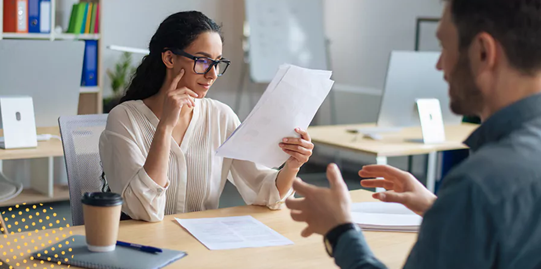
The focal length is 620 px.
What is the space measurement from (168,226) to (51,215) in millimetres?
2690

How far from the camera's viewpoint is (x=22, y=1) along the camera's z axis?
4.14 metres

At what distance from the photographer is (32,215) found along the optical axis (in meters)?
4.04

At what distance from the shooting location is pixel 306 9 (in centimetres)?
568

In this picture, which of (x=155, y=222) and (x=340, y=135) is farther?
(x=340, y=135)

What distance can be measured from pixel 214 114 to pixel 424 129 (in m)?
1.49

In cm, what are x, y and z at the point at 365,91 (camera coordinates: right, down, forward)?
(90, -41, 584)

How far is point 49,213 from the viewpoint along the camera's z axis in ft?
13.2

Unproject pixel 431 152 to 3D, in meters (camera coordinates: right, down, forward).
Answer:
(0.81, 0.09, 3.12)

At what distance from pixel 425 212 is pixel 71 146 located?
4.21ft

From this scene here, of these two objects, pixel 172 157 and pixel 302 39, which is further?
pixel 302 39

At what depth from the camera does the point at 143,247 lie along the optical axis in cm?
127

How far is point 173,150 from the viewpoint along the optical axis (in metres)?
1.83

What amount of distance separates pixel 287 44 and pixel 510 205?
4890mm

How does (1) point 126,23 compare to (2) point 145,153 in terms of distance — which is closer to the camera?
(2) point 145,153

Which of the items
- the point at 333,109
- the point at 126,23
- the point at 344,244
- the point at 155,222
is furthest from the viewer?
the point at 333,109

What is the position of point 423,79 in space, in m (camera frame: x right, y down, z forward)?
(0.81, -0.29, 3.25)

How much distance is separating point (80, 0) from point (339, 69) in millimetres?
2608

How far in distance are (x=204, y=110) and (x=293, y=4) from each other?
383 cm

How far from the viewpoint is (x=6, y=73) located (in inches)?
114

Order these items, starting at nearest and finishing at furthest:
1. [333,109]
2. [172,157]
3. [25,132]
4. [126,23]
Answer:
[172,157] < [25,132] < [126,23] < [333,109]

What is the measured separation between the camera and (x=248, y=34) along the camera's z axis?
5.36 meters

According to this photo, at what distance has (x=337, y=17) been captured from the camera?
242 inches
